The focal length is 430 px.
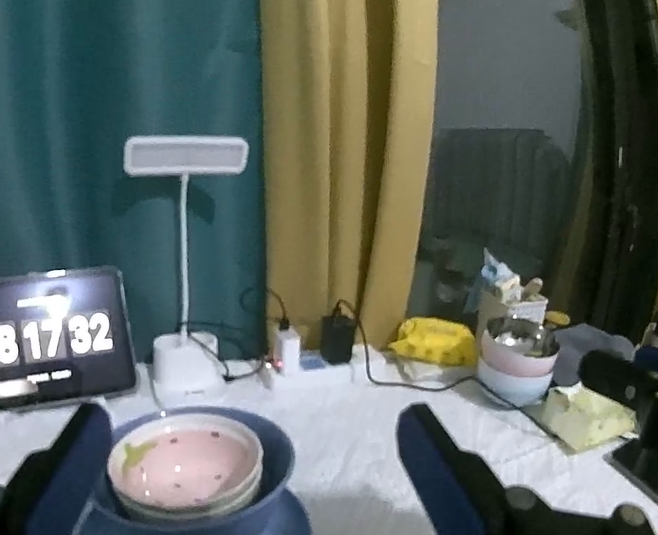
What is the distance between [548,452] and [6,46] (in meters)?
0.90

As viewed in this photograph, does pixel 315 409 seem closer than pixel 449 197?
Yes

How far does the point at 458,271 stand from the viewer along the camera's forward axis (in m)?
1.11

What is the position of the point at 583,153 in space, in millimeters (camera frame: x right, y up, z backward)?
(899, 398, -1274)

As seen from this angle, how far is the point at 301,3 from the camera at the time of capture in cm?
49.9

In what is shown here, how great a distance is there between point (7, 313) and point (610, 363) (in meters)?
0.62

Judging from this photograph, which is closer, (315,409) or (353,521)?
(353,521)

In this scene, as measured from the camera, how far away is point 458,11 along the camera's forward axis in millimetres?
981

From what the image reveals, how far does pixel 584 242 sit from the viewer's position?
4.167ft

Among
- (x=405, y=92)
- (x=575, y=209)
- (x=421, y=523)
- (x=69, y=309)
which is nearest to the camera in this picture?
(x=421, y=523)

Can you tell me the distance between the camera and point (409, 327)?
2.293 feet

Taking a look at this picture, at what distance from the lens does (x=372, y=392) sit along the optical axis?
0.62m

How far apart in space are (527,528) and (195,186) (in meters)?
0.60

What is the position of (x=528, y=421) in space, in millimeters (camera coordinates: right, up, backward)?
(292, -208, -541)

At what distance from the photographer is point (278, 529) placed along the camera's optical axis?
32.4 centimetres

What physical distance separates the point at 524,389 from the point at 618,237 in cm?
81.9

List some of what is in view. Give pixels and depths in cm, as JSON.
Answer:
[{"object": "blue bowl", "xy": [254, 511], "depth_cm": 23.8}, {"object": "pink strawberry-pattern bowl", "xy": [183, 463], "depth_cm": 33.4}]

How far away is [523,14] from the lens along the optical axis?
1.05 meters
